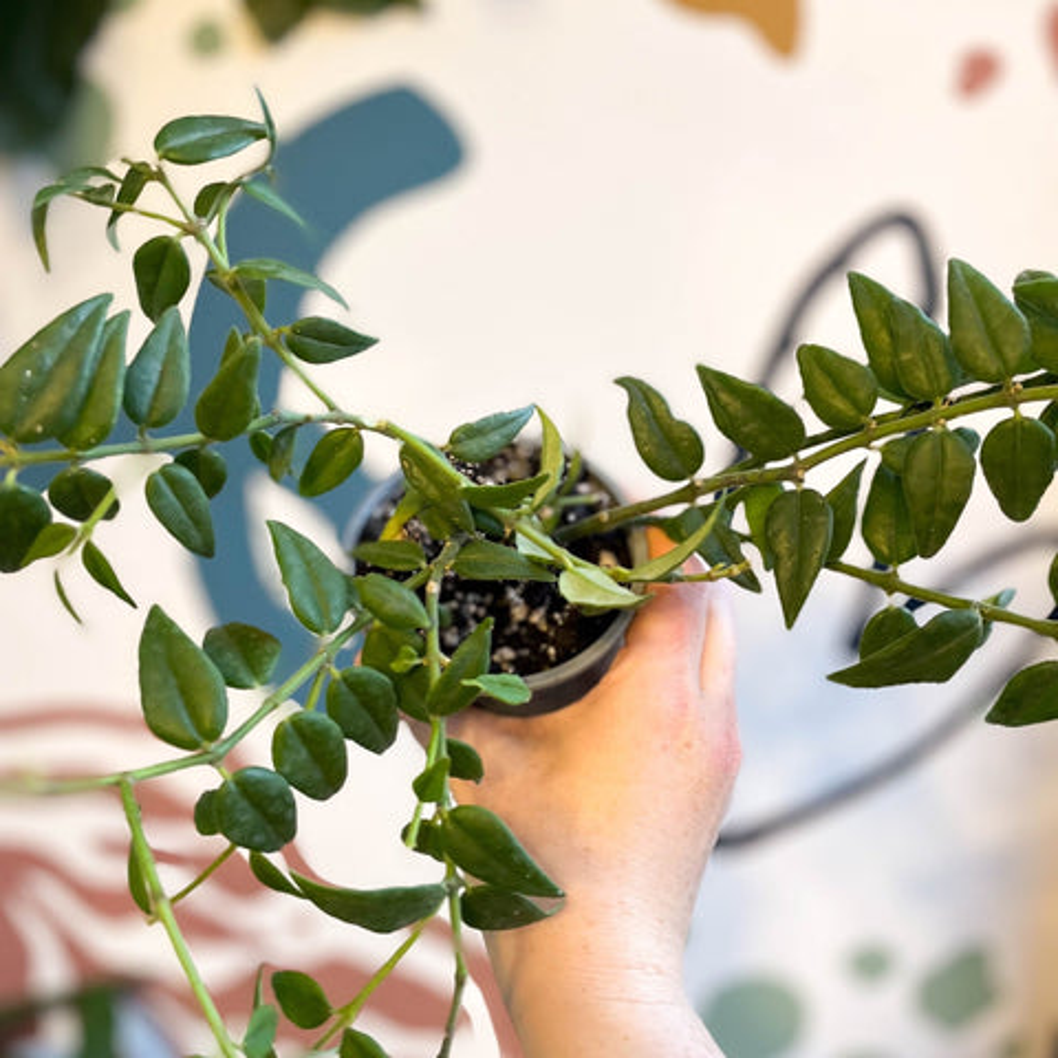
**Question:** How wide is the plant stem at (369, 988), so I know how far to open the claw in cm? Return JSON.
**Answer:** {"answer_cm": 0.3}

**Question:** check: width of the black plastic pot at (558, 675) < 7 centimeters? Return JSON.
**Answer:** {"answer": false}

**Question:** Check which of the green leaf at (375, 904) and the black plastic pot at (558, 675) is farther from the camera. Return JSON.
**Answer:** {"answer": "black plastic pot"}

